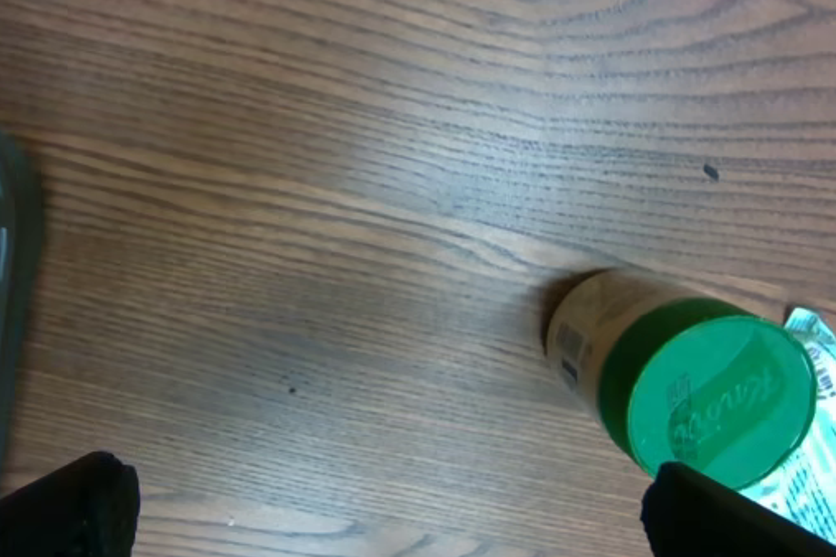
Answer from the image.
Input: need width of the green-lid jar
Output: approximately 6.3 centimetres
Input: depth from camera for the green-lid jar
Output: approximately 17.5 centimetres
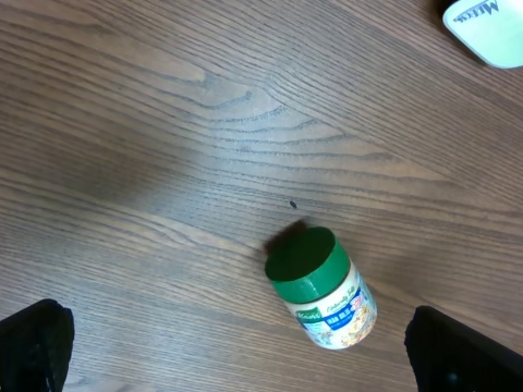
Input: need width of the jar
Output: approximately 6.2 centimetres
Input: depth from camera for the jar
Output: approximately 26.5 centimetres
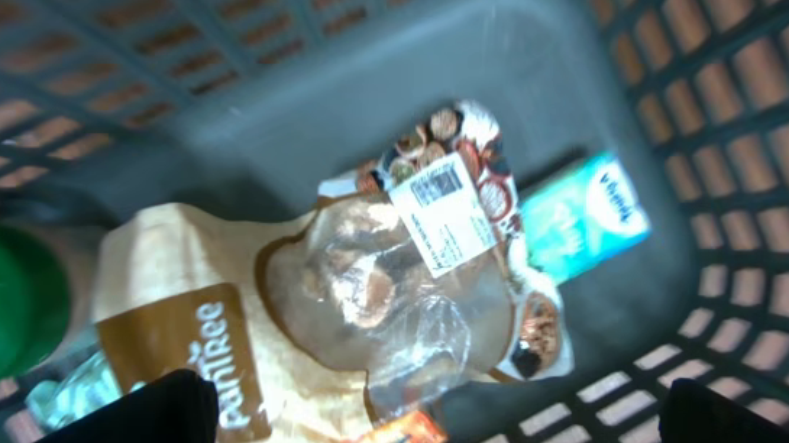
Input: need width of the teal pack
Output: approximately 6.5 centimetres
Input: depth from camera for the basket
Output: approximately 20.4 centimetres
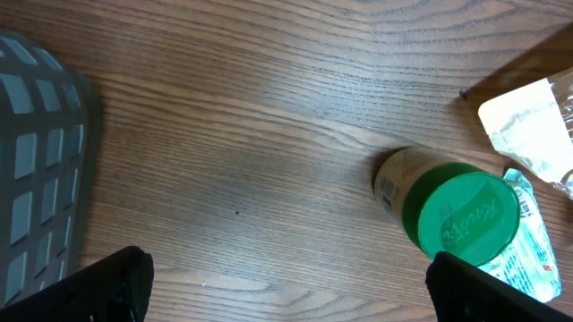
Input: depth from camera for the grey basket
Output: approximately 15.9 centimetres
